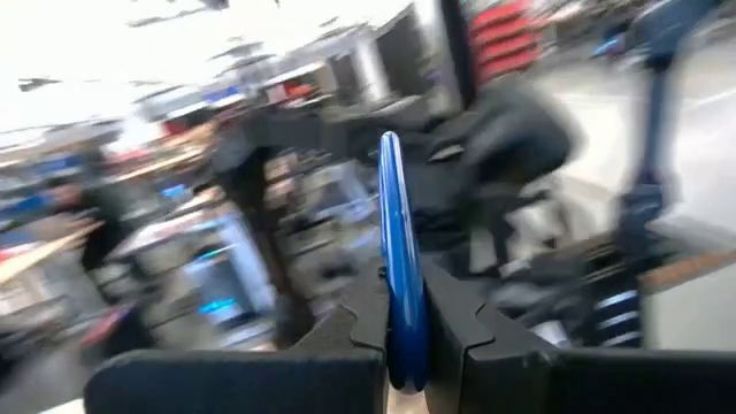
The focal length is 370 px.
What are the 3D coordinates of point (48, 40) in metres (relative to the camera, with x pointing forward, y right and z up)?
(3.455, -3.009, 1.584)

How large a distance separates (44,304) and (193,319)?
1477 mm

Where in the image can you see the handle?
(391, 197)

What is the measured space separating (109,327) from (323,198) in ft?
4.833

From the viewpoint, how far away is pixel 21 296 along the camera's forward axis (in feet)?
9.933

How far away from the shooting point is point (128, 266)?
9.617 feet

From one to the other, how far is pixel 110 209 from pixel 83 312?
35.29 inches

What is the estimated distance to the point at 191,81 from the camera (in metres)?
3.893

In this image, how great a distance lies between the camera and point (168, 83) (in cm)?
384.2

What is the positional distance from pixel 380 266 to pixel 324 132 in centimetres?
29.1

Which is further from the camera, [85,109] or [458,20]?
[85,109]

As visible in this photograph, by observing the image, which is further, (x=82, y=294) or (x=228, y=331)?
(x=82, y=294)

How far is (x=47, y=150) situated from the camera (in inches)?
138.80

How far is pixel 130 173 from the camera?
11.242 feet

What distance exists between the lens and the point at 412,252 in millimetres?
89

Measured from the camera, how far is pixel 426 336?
7.7 cm

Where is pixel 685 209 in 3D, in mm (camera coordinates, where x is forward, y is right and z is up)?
(2059, 1764, 1)

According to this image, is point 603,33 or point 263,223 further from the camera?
point 603,33
